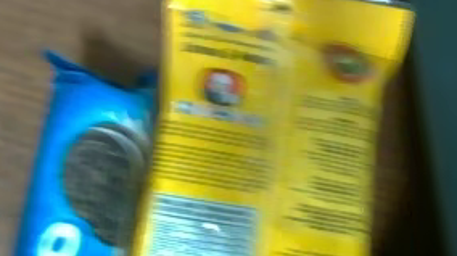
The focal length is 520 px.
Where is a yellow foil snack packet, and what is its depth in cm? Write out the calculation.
Pixel: (285, 50)
Endpoints: (155, 152), (372, 182)
Apparent size = √((372 − 155)² + (182 − 152)²) = 219 px
Real size ≈ 9.6 cm
Distance from the camera = focal length × real size ÷ apparent size = 520 × 9.6 ÷ 219 = 22.8 cm
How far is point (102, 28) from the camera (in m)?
0.251
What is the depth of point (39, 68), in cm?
24.3
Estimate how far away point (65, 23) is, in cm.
24.9
